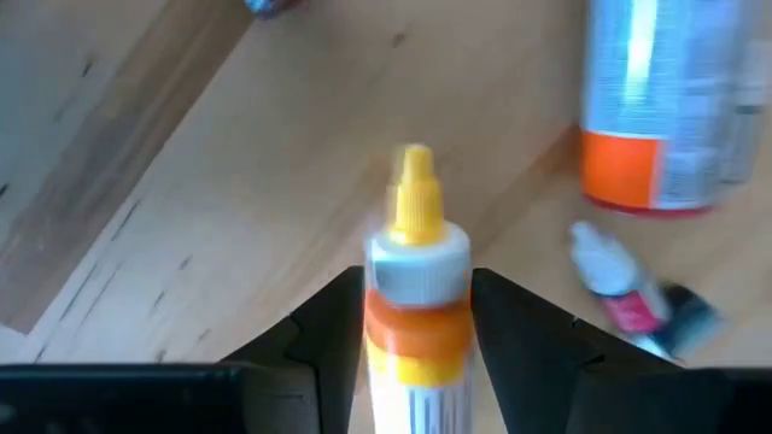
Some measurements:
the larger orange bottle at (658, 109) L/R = Right.
